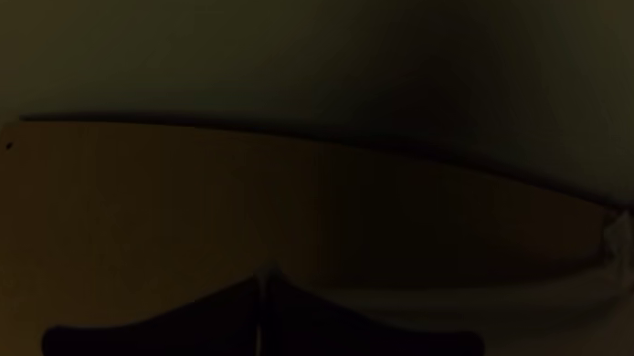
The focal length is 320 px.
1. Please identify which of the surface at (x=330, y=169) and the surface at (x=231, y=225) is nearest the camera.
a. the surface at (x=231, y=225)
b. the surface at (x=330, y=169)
a
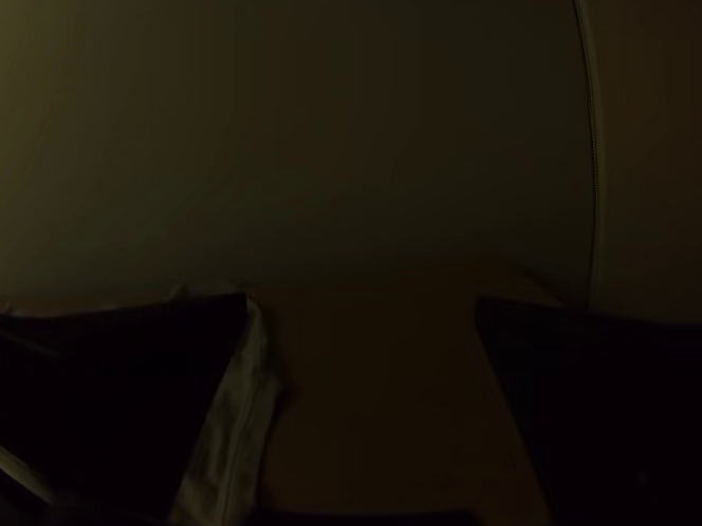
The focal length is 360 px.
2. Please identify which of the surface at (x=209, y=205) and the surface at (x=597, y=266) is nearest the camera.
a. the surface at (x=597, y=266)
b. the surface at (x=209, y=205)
b
